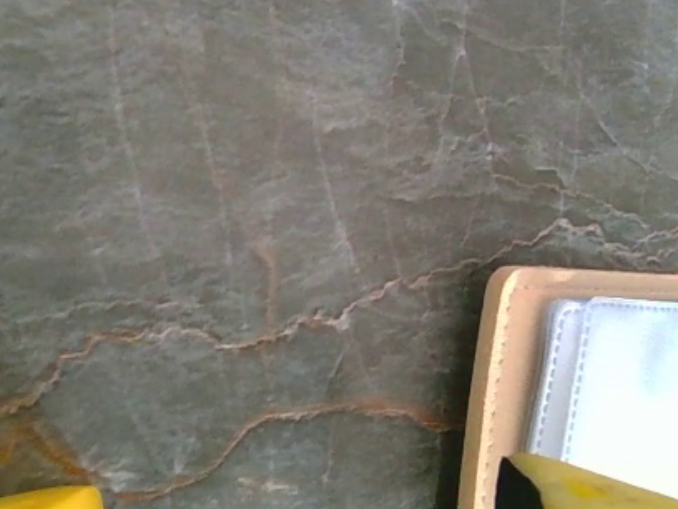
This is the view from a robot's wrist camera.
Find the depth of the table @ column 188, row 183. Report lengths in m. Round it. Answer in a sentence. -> Relative to the camera, the table @ column 188, row 183 sits at a depth of 0.09 metres.
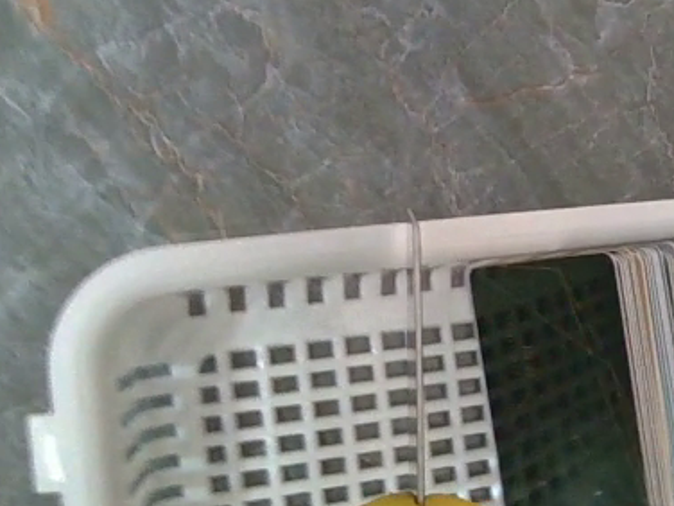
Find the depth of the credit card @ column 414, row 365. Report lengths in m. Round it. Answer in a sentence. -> Relative to the camera, the credit card @ column 414, row 365 sits at a depth of 0.18 metres.
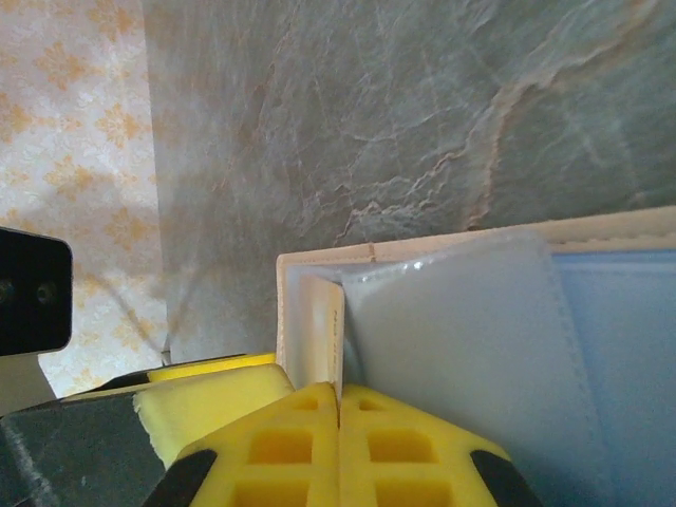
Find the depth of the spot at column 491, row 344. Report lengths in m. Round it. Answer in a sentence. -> Relative to the camera, the spot at column 491, row 344 sits at a depth of 0.07 metres.
